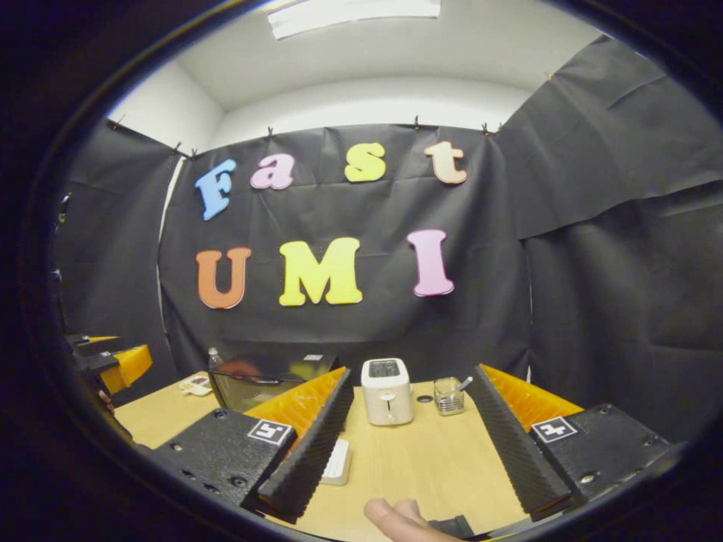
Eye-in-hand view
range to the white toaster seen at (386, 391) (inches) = 21.1
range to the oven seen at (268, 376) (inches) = 21.0
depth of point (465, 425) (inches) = 18.6
